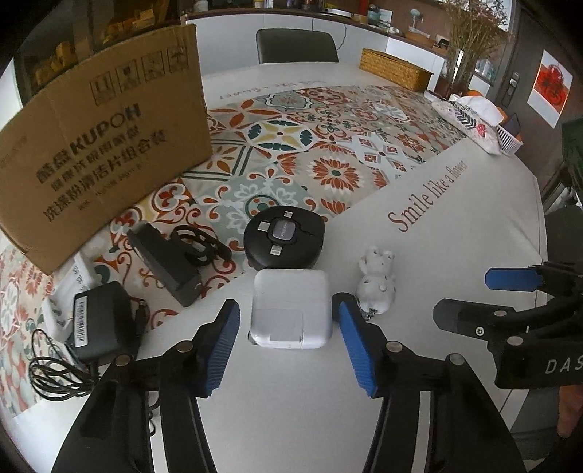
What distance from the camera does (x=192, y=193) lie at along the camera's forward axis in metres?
0.197

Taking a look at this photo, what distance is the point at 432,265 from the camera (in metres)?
0.172

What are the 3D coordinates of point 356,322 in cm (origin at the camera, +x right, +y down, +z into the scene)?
(3.1, 3.4, 9.5)

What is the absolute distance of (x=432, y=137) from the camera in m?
0.325

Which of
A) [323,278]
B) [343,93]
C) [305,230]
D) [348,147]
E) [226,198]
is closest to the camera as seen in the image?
[323,278]

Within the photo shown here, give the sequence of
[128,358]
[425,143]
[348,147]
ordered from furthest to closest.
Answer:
[425,143] → [348,147] → [128,358]

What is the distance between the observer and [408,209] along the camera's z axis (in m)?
0.206

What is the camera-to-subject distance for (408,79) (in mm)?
519

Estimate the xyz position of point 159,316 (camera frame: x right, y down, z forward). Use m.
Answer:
(-0.092, 0.048, 0.134)

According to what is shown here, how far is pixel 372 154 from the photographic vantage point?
0.255 m

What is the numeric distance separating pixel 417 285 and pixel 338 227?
83mm

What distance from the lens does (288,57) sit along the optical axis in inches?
22.24

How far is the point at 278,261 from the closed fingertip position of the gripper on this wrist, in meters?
0.028

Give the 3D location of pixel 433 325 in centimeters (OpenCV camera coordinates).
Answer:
(11.3, 6.1, 14.2)

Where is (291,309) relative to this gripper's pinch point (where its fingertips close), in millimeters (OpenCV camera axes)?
(2, -2, -15)

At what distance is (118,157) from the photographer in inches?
5.44

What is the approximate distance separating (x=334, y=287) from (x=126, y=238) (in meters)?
0.185

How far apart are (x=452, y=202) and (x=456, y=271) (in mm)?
107

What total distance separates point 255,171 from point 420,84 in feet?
2.495

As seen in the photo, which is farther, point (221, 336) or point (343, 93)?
point (343, 93)

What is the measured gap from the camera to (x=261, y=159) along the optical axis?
229 mm

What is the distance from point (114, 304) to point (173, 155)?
0.147 metres

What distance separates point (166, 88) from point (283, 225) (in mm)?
153

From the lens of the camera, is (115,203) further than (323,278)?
Yes

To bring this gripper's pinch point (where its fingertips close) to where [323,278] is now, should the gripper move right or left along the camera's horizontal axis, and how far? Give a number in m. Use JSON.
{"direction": "right", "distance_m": 0.020}

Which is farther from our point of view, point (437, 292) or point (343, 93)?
point (343, 93)

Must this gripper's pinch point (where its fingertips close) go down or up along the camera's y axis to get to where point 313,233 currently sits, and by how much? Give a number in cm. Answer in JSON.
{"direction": "up", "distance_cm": 4.4}
